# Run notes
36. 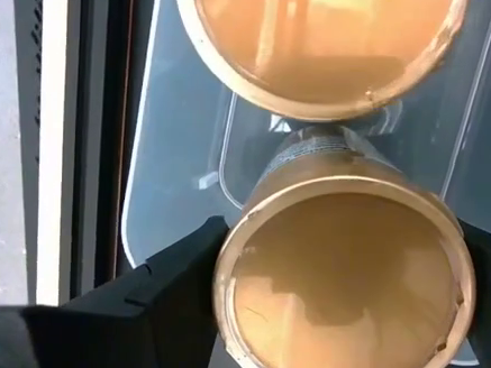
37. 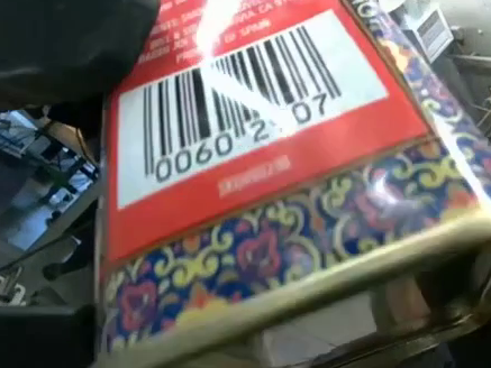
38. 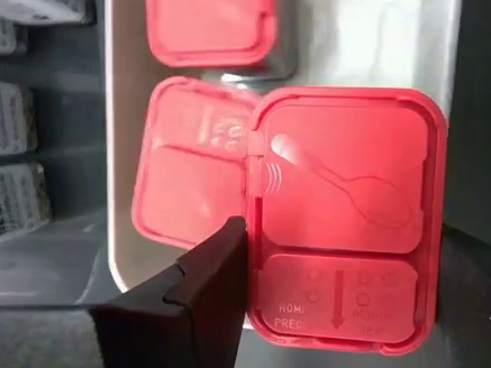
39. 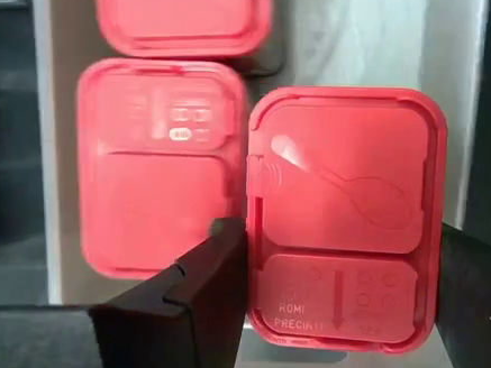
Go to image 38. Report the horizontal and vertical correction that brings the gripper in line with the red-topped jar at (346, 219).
right by 0.1 cm and up by 1.5 cm
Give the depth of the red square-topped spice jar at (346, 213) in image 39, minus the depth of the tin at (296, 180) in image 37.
3.7 cm
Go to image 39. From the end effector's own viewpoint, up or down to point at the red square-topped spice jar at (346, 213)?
up
